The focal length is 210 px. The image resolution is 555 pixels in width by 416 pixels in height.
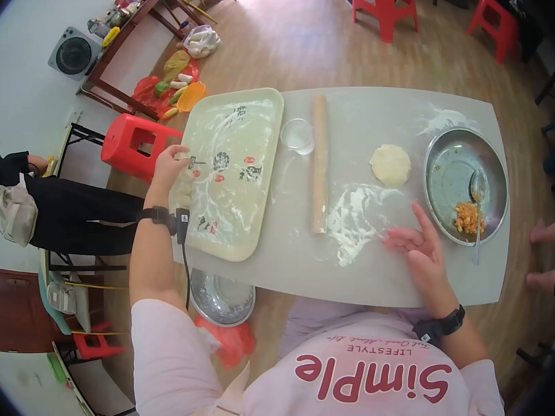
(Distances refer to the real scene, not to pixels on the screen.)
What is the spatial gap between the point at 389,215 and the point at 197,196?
42.8 centimetres

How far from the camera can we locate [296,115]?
40.9 centimetres

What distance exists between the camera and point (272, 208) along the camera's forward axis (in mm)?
422

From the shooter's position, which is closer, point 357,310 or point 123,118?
point 357,310

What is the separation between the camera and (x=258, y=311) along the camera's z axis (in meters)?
0.891

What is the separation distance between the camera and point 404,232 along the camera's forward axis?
0.291 meters

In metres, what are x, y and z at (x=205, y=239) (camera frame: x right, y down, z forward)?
(-0.167, 0.075, 0.473)

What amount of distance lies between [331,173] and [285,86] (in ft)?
2.918

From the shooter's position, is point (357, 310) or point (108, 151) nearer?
point (357, 310)

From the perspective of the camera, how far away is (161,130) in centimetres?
98.5

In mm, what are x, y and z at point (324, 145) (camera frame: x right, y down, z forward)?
(88, -116, 377)

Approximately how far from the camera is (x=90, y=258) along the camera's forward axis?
1.295 m

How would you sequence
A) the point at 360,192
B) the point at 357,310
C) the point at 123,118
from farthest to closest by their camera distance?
the point at 123,118, the point at 357,310, the point at 360,192

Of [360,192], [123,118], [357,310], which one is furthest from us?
[123,118]

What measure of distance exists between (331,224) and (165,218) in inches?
12.23

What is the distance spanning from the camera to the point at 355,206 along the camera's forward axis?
36.6 cm

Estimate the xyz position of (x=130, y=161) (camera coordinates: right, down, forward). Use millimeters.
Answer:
(-732, -228, 857)

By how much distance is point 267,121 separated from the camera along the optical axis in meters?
0.449

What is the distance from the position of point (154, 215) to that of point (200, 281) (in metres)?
0.735

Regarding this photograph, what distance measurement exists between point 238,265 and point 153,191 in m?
0.236

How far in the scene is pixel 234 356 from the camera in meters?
0.808

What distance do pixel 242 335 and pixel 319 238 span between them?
76.6 cm

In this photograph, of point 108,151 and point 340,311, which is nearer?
point 340,311
